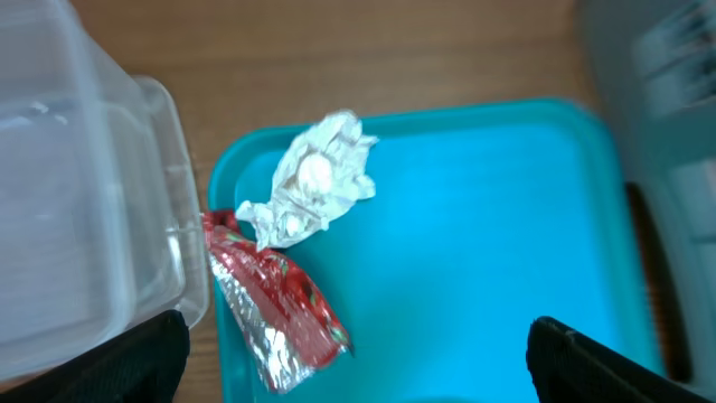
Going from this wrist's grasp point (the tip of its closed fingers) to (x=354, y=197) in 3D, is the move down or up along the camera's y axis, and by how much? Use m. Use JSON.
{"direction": "up", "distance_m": 0.037}

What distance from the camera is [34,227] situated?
0.263 meters

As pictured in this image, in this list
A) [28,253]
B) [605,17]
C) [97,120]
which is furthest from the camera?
[605,17]

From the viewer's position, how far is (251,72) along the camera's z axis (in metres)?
0.292

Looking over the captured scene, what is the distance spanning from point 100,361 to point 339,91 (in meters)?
0.260

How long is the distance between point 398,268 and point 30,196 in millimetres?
278

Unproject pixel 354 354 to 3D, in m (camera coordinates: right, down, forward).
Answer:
(-0.004, 0.110, 0.264)

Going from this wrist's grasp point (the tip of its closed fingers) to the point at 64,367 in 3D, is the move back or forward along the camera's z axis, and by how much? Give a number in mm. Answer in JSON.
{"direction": "back", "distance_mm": 32}

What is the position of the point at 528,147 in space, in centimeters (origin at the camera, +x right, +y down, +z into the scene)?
(13.7, -4.5, 29.3)

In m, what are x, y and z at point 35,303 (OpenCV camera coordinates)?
(-0.230, 0.072, 0.255)

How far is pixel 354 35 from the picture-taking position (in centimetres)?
30.1

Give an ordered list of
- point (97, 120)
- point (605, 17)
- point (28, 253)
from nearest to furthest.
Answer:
point (97, 120) → point (28, 253) → point (605, 17)

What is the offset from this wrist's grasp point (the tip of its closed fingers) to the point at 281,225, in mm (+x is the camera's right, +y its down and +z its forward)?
(-50, -19, 143)

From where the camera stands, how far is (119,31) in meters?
0.292

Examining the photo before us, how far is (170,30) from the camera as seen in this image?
0.964 ft

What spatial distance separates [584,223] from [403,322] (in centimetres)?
16.4

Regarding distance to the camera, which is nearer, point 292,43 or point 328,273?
point 328,273

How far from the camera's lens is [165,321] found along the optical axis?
8.5 cm

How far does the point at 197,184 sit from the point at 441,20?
241 millimetres

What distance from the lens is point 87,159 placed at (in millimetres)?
271

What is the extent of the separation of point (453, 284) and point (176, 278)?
0.670ft

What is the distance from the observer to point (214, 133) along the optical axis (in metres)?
0.284

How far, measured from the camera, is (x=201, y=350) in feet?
0.850

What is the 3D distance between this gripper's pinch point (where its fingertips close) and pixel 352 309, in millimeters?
179

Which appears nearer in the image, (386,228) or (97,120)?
(97,120)

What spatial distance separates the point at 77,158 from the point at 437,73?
28.8 cm

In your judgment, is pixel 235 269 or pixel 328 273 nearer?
pixel 235 269
